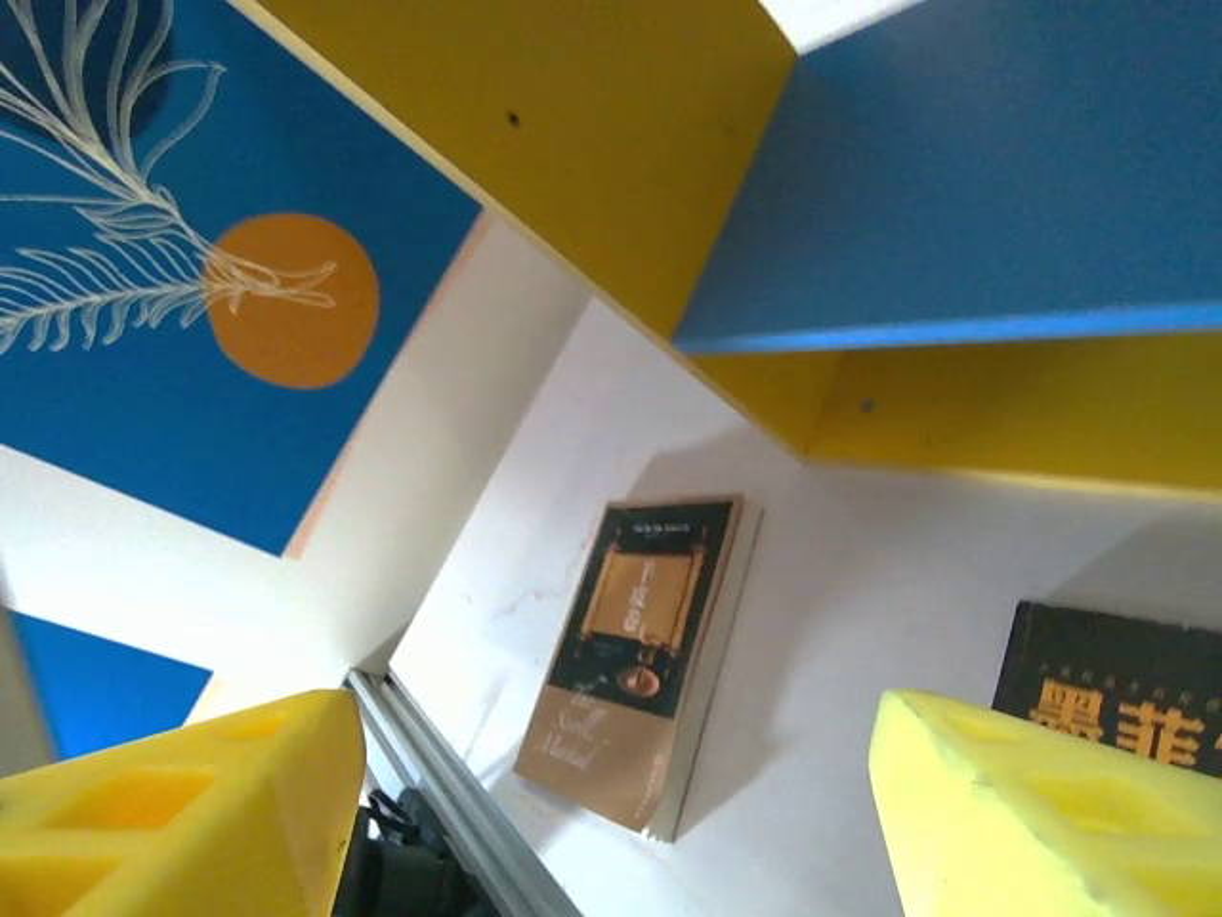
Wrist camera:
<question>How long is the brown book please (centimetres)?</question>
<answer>The longest visible dimension of the brown book is 20.5 cm.</answer>
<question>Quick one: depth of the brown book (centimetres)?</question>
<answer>Relative to the camera, the brown book sits at a depth of 48.0 cm.</answer>
